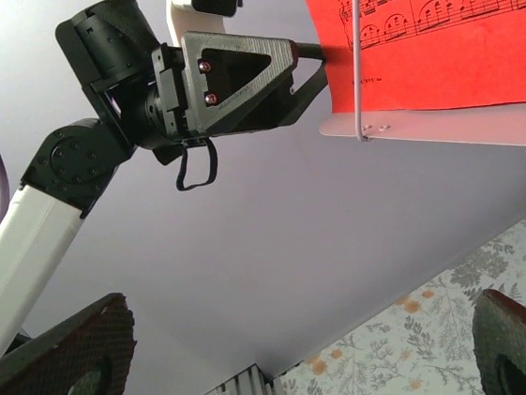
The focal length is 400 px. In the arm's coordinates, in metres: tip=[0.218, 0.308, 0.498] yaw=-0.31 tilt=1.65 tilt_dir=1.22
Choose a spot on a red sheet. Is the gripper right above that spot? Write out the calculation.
Red sheet: pixel (504, 23)
Spot straight below the gripper: below the image
Gap right in the image ≈ 0.095 m
Gap up in the image ≈ 0.089 m
Image right, in the arm's axes = (cos(yaw), sin(yaw)) = (cos(-0.31), sin(-0.31)) = (0.952, -0.305)
Image up, in the arm's axes = (-sin(yaw), cos(yaw)) = (0.305, 0.952)
Move = gap right × image right + gap up × image up = 0.095 × (0.952, -0.305) + 0.089 × (0.305, 0.952) = (0.118, 0.056) m
Target = tip + move = (0.218, 0.308) + (0.118, 0.056) = (0.336, 0.364) m
Length of the move = √(0.118² + 0.056²) = 0.131 m
Lined up (within 0.02 m)? 0.131 ≥ 0.02, so no
